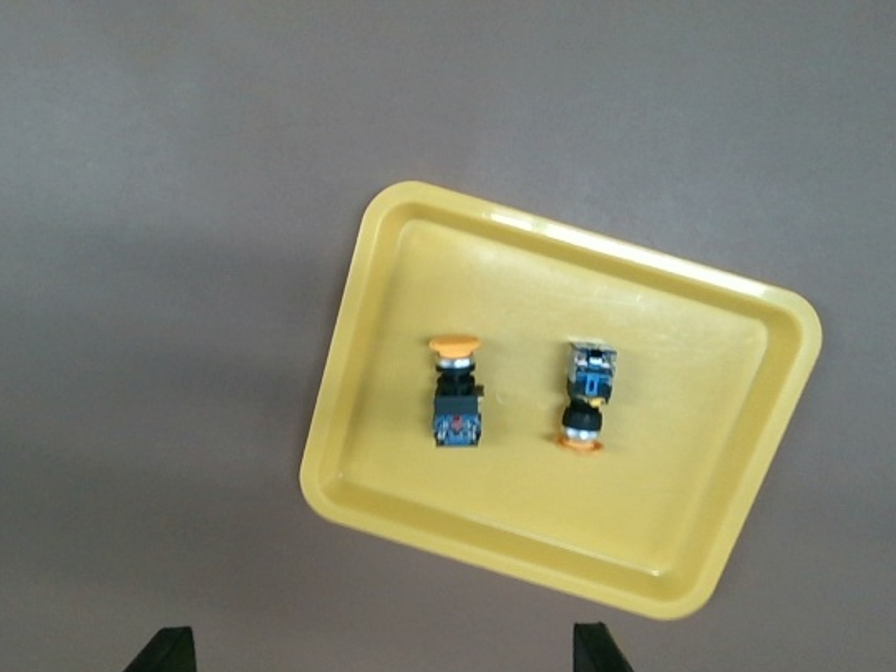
Measured across, the yellow tray comes to 12.9in.
The depth at the yellow tray is 20.2in.
